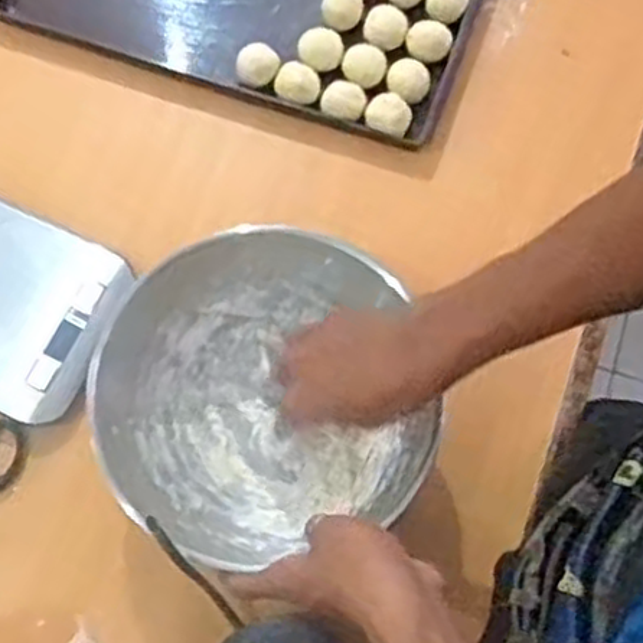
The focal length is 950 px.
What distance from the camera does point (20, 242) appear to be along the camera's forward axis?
27.67 inches

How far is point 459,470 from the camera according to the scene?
0.673 m

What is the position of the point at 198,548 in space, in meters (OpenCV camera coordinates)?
(-0.078, 0.144, 0.594)

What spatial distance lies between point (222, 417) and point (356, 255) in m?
0.151

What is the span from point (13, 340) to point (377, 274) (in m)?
0.263

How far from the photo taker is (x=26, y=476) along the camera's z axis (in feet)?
2.168

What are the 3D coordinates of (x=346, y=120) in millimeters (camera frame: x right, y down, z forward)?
(19, -151, 736)

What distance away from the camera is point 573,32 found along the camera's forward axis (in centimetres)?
77.3

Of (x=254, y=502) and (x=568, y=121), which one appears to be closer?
(x=254, y=502)

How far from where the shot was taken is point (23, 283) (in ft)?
2.284

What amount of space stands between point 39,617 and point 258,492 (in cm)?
16.8

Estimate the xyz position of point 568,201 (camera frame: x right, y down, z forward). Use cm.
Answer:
(18.9, -9.0, 73.4)

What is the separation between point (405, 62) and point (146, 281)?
0.893 feet

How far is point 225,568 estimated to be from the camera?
0.566 metres

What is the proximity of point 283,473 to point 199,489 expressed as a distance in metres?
0.059

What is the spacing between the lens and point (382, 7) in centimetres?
75.3

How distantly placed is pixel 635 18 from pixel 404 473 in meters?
0.424

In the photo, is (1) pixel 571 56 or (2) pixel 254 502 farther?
(1) pixel 571 56

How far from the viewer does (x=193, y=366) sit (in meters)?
0.679

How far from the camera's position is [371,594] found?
0.485 metres

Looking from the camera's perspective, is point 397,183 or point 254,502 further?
point 397,183
